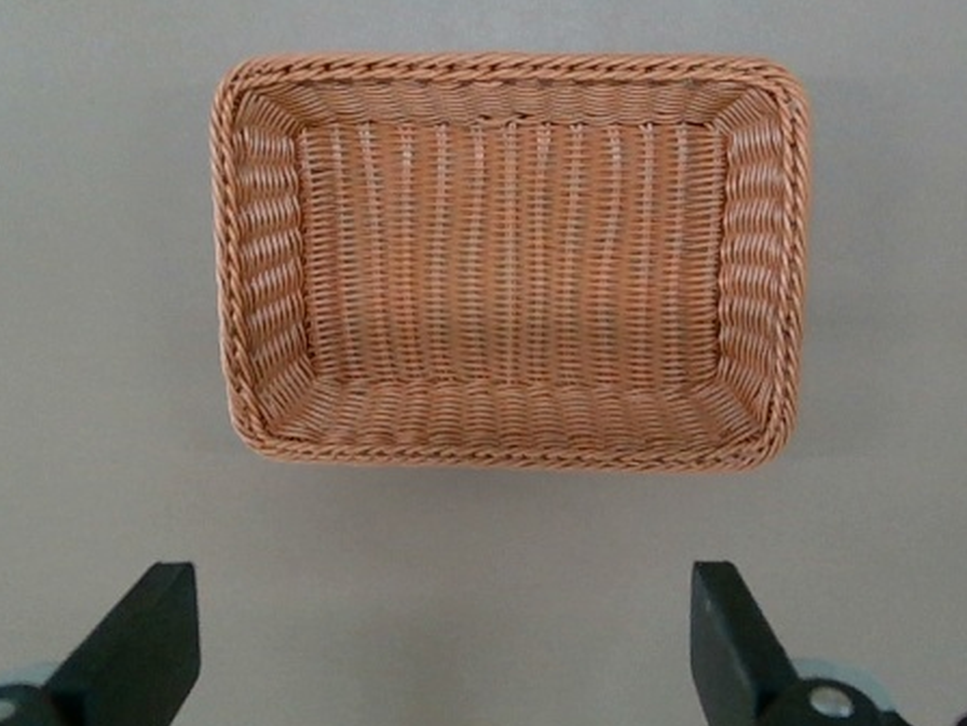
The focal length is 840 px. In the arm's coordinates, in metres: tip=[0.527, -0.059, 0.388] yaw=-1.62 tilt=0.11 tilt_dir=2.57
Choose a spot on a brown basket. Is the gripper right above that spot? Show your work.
Brown basket: pixel (523, 260)
Spot straight below the gripper: (516, 248)
Error right in the image ≈ 0.004 m
Error up in the image ≈ -0.008 m
Image right, in the arm's axes = (cos(yaw), sin(yaw)) = (cos(-1.62), sin(-1.62)) = (-0.049, -0.999)
Image up, in the arm's axes = (-sin(yaw), cos(yaw)) = (0.999, -0.049)
Move = error right × image right + error up × image up = 0.004 × (-0.049, -0.999) + (-0.008) × (0.999, -0.049) = (-0.008, -0.004) m
Goal = tip + move = (0.527, -0.059) + (-0.008, -0.004) = (0.519, -0.063) m
Length of the move = √((-0.008)² + (-0.004)²) = 0.009 m
Lined up (within 0.02 m)? 0.009 < 0.02, so yes
